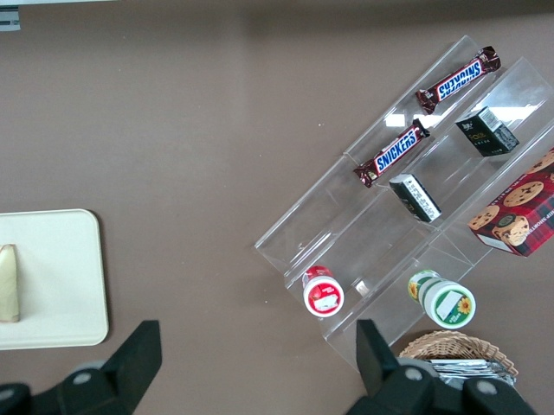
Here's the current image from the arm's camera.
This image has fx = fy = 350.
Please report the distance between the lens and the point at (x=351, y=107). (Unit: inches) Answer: I'd say 24.1 inches.
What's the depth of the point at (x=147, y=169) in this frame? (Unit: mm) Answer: Roughly 615 millimeters.
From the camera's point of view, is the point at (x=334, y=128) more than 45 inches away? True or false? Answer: false
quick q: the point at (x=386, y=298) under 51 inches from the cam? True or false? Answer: true
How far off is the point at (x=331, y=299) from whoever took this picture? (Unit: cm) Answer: Its depth is about 41.8 centimeters.
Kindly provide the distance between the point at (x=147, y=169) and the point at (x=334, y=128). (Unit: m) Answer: The distance is about 0.342 meters.
